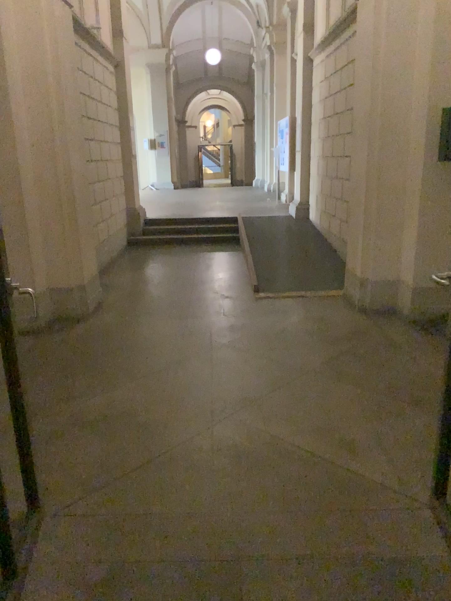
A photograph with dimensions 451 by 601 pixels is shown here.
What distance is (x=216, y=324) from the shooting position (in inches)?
178

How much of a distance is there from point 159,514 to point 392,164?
11.5ft

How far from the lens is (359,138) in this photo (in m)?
4.62

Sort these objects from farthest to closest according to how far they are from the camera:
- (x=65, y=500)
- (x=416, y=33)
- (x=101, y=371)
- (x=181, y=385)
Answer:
(x=416, y=33)
(x=101, y=371)
(x=181, y=385)
(x=65, y=500)

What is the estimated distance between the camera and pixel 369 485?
2.29 m

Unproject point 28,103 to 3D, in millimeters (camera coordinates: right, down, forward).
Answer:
(-1616, -1570, 4105)

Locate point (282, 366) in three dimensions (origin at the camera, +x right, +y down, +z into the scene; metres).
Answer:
(0.42, 0.53, 3.62)

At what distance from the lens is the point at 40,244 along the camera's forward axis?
442 cm

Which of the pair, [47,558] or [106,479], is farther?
[106,479]

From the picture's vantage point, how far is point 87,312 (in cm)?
491

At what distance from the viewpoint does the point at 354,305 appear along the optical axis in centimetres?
498

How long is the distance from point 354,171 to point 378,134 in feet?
1.49

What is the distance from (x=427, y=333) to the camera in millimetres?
4160

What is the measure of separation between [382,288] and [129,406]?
2.73 m

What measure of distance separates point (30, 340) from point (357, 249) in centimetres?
307

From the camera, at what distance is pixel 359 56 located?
15.3 ft

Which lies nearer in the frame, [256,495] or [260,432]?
[256,495]

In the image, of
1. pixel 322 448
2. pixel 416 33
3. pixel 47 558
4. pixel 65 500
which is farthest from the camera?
pixel 416 33

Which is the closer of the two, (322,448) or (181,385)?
(322,448)

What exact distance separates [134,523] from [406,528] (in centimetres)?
112

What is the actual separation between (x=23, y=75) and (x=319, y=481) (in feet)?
12.4

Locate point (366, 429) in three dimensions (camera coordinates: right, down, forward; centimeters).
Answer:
(78, 75, 275)

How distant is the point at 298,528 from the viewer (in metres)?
2.05
